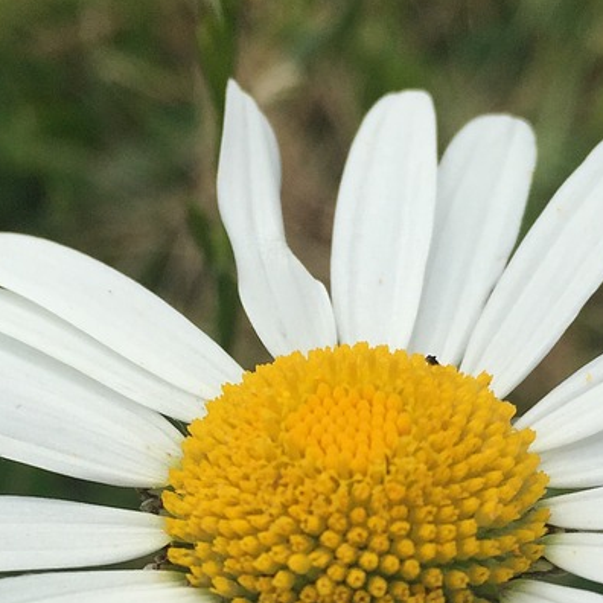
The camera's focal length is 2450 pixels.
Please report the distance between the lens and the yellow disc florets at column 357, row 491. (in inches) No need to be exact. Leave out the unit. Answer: 4
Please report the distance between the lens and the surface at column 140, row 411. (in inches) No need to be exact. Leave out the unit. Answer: 4
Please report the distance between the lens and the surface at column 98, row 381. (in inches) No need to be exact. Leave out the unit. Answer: 4
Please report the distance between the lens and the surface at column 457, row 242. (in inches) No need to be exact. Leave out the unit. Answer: 4
